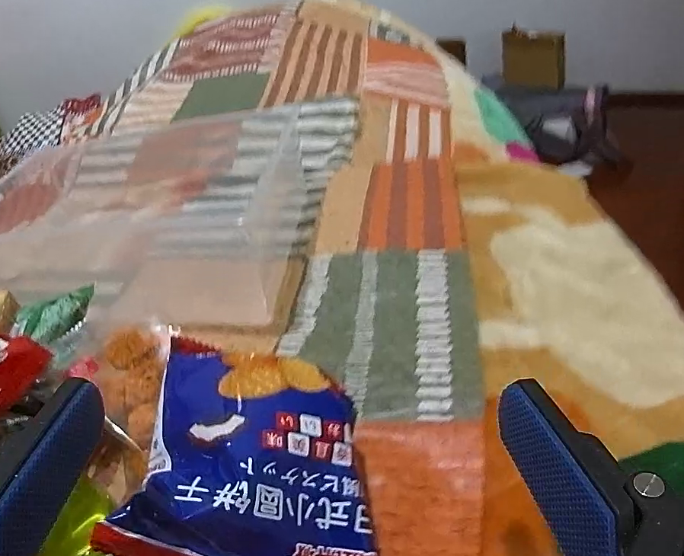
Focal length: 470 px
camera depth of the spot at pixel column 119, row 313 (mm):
272
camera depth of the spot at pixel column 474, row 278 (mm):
271
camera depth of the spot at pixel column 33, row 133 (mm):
950
